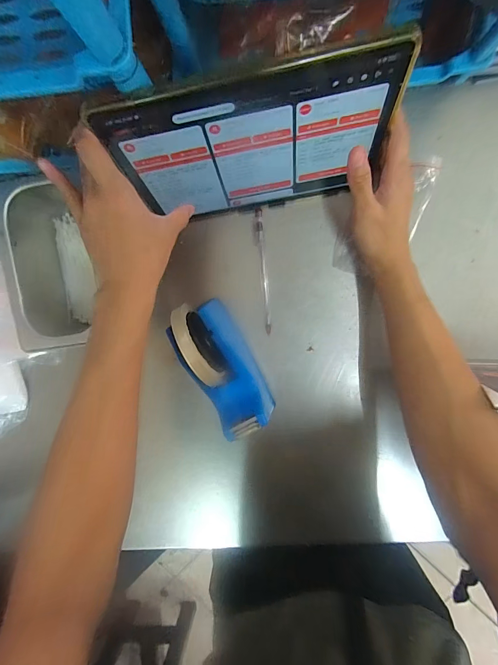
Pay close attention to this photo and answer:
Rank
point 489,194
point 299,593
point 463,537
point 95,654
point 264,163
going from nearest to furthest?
point 463,537, point 264,163, point 489,194, point 299,593, point 95,654

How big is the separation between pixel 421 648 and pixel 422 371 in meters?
0.336

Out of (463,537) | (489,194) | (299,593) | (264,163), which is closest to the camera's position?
(463,537)

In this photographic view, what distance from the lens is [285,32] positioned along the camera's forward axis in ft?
1.170

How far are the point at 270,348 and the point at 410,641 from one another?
380mm

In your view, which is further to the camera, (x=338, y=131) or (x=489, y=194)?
(x=489, y=194)

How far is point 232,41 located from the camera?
36.6 centimetres

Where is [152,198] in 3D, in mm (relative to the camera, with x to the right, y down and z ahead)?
(-106, -147, 365)

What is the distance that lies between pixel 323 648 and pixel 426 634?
0.409 feet

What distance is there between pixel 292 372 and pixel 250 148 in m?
0.260

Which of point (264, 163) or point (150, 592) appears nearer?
point (264, 163)

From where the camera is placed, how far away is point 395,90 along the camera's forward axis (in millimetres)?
270

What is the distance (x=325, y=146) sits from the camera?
32.2 centimetres

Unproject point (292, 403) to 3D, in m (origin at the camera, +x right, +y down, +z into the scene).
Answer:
(0.057, 0.093, 0.435)

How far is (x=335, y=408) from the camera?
42.4 centimetres

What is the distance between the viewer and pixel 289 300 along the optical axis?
0.421 meters

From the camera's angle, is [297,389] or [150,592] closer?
[297,389]

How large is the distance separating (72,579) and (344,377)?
32.8 centimetres

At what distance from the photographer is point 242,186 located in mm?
364

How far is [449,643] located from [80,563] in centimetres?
43.1

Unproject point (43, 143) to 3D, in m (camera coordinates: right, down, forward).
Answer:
(-0.233, -0.214, 0.376)

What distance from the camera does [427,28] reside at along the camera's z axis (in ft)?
1.210

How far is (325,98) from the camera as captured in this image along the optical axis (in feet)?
0.886
